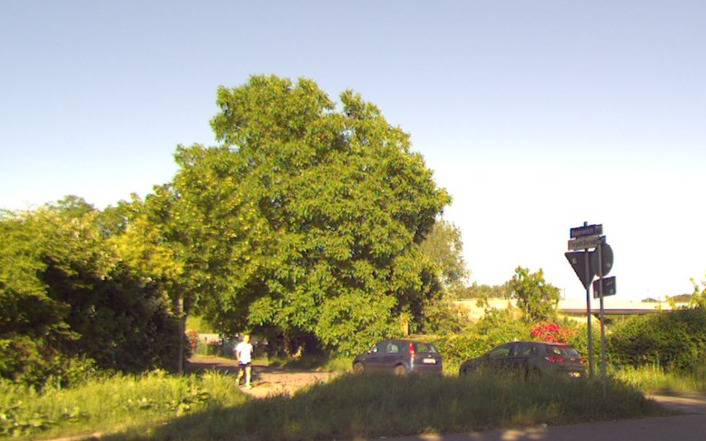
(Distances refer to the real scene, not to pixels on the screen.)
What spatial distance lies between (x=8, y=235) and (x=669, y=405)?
10978mm

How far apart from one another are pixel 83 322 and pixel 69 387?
9.58ft

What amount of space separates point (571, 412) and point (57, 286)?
9.62 m

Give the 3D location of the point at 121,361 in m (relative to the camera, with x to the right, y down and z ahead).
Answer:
(-4.27, 2.55, 15.39)

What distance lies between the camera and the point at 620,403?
12.6 m

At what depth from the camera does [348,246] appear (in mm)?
40048

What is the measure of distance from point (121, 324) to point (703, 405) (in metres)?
11.9

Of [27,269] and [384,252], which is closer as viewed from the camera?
[27,269]

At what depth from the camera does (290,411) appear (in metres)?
10.7

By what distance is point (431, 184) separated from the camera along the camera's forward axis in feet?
125

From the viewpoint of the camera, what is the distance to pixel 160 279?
19.6 m

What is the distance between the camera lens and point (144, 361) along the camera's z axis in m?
15.3

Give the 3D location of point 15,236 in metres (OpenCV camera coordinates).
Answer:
(-5.41, 0.30, 13.85)

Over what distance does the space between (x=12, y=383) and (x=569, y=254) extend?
9717 millimetres

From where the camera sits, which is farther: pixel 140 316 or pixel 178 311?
pixel 178 311

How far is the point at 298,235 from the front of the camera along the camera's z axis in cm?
4120

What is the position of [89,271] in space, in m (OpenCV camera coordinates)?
(-5.05, 0.99, 16.33)

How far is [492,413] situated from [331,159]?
26.5m

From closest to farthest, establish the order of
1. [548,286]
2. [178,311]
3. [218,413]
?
[218,413], [178,311], [548,286]

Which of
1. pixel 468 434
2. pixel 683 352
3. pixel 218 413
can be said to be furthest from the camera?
pixel 683 352

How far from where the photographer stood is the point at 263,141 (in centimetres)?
3761

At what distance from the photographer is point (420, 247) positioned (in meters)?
40.8

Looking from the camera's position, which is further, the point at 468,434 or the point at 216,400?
the point at 216,400
